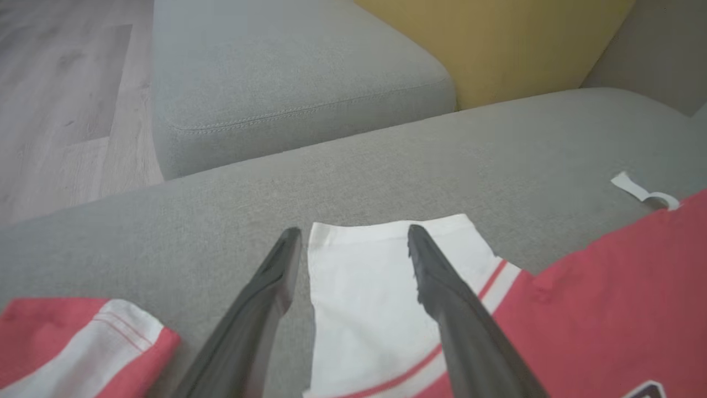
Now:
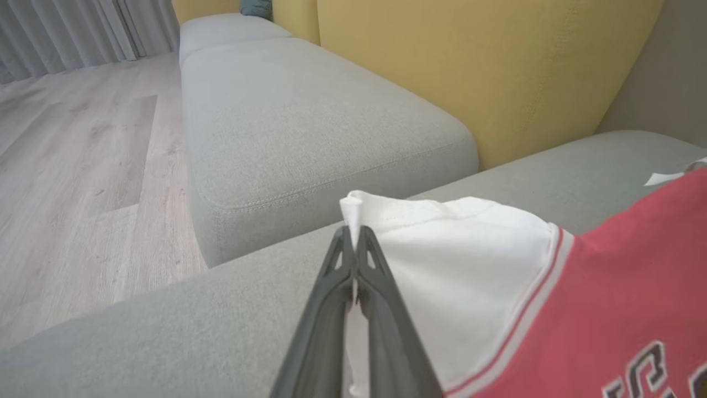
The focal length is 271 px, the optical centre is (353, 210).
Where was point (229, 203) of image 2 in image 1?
[187, 123]
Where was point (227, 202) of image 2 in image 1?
[185, 122]
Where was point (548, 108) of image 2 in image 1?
[529, 54]
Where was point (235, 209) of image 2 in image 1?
[192, 130]
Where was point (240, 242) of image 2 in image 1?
[199, 166]
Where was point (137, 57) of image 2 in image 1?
out of view
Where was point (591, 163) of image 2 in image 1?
[559, 110]
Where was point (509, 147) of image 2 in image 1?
[487, 95]
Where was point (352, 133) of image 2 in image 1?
[323, 63]
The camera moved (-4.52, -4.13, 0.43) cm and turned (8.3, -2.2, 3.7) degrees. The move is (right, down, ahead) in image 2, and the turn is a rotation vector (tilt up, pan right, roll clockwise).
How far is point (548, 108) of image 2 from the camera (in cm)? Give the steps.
In image 1: (529, 54)
Lens distortion: small
Without the rotation = (529, 54) rotated by (-8.3, 2.2, -3.7) degrees = (522, 89)
Parallax in x = 522 - 548 = -26 px
Pixels from centre = 522 - 353 = 169 px
Depth = (focal length × move right - pixels from centre × move ahead) / parallax = (271 × (-4.52) - 169 × 0.43) / (-26) = (-1224.92 - 72.67) / (-26) = -1297.59 / (-26) = 49.9 cm
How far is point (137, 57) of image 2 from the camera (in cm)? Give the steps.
In image 1: out of view, so can't triangulate
Depth by eye ≈ 253.3 cm
